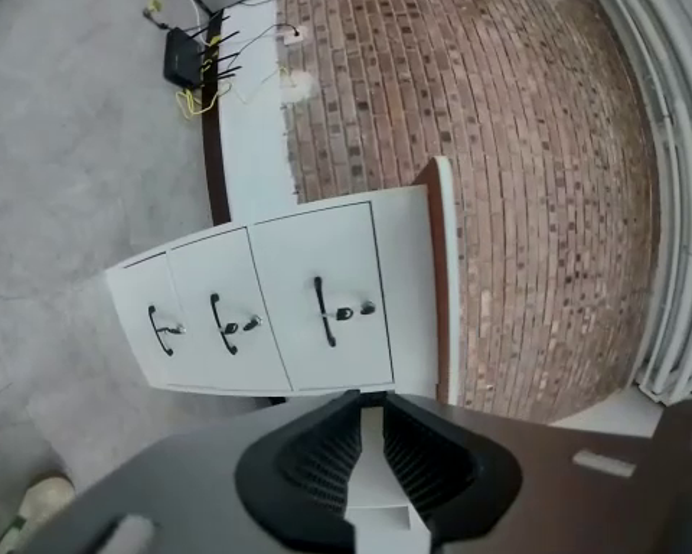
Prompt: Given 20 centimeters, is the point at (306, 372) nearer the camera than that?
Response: no

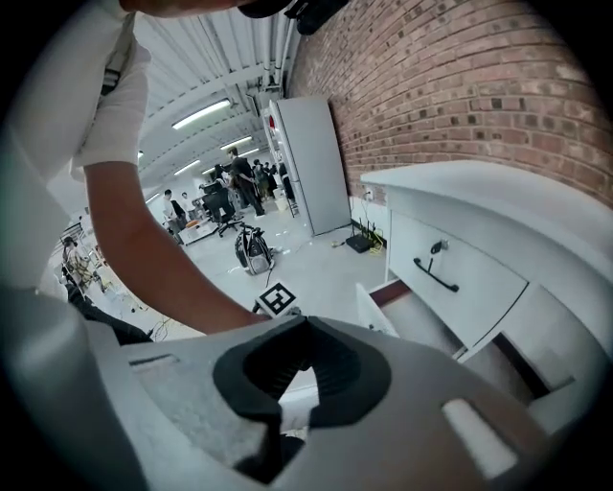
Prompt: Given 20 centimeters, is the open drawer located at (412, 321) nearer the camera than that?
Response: no

